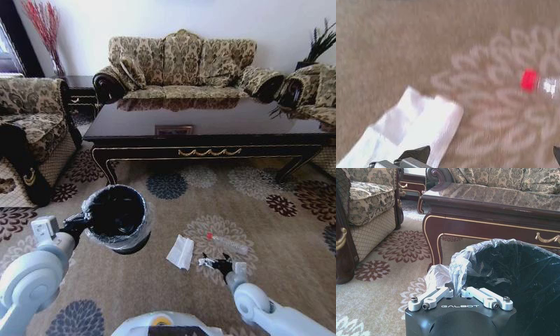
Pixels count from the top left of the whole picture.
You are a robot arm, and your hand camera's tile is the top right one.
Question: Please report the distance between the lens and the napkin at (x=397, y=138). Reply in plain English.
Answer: Looks like 38.5 cm.

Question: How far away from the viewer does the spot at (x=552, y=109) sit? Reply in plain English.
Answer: I'd say 37.8 cm.

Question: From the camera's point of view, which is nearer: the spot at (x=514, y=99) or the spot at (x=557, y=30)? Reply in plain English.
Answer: It looks like the spot at (x=514, y=99) is nearer.

